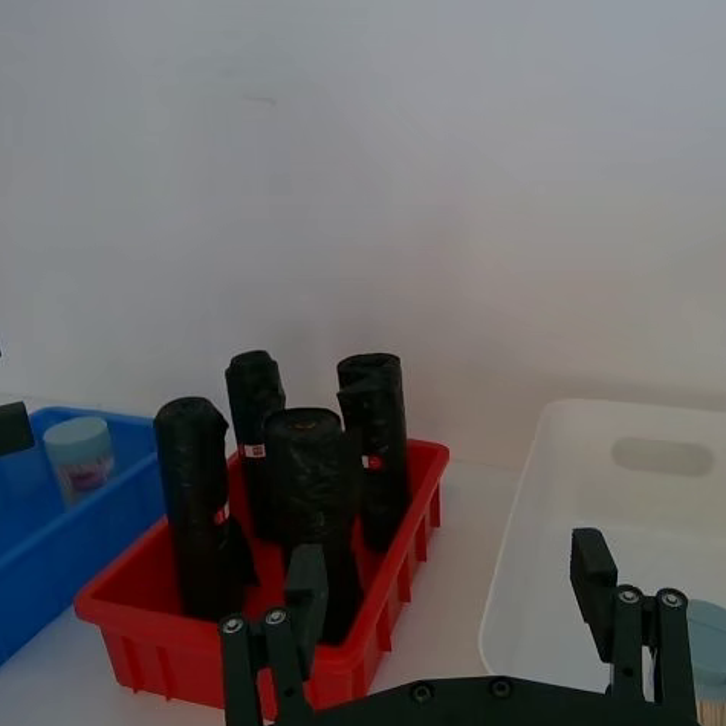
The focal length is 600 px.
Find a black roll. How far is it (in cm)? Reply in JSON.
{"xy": [370, 378], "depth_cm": 42.7}
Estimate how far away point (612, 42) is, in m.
0.452
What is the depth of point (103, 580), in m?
0.364
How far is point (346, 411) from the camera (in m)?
0.436
